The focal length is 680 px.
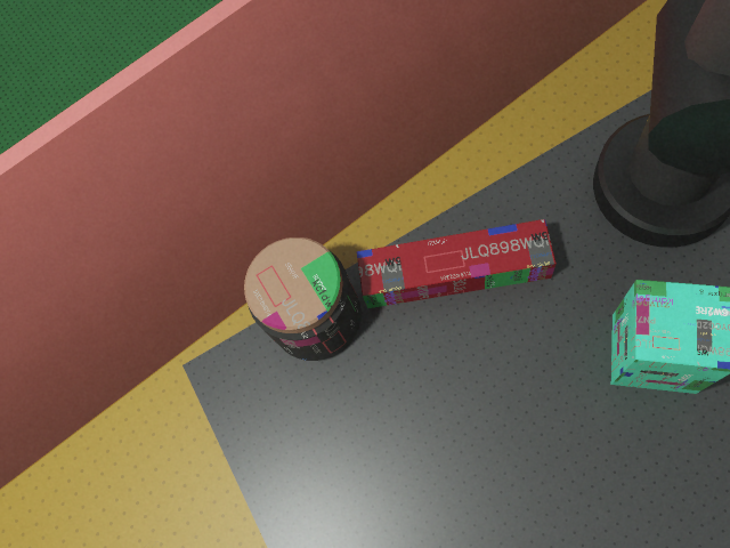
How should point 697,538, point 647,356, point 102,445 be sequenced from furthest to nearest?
point 102,445, point 697,538, point 647,356

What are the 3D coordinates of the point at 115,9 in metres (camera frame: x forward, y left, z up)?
(1.927, 0.703, 0.745)

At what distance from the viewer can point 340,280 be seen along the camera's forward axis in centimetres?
55.0

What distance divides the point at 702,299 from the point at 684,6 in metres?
0.210

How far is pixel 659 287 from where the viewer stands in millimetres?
515

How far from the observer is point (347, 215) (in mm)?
1128

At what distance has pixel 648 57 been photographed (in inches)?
27.28

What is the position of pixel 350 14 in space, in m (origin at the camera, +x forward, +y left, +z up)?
(0.763, 0.016, 0.290)

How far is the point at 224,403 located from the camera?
2.063ft

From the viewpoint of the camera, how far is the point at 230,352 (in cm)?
64.5

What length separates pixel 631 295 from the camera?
534mm

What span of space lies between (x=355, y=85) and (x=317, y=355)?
0.408 m

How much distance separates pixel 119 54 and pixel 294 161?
1.204 m

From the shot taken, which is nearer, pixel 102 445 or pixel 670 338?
pixel 670 338

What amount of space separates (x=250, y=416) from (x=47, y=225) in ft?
0.999

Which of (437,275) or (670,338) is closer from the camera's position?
(670,338)

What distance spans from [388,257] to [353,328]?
71mm

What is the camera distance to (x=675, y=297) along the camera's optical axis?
0.511 m

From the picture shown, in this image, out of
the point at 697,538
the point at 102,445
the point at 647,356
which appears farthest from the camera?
the point at 102,445

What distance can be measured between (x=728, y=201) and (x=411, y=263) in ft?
0.916

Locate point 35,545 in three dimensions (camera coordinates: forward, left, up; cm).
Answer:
(60.8, 29.3, -24.1)

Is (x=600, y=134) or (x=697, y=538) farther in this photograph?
(x=600, y=134)

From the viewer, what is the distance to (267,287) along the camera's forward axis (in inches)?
21.80
